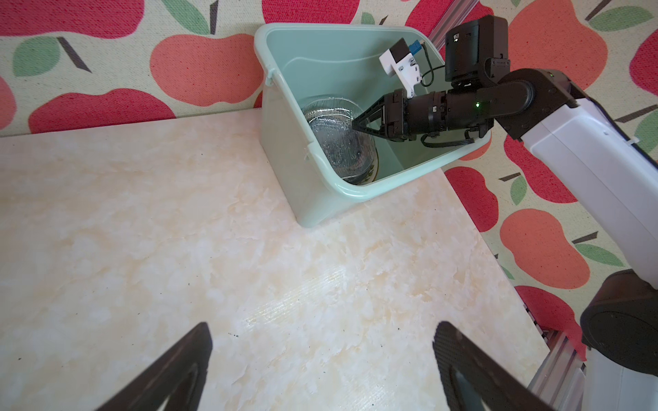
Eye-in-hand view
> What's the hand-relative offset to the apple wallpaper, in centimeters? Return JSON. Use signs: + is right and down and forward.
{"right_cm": -29.8, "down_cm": -10.5, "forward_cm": 29.9}
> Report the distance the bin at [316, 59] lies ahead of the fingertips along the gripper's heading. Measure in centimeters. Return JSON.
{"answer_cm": 37.8}
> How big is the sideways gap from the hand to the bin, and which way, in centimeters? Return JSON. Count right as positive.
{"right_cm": -0.7}
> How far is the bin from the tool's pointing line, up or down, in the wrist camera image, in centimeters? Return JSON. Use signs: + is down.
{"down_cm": -11.4}
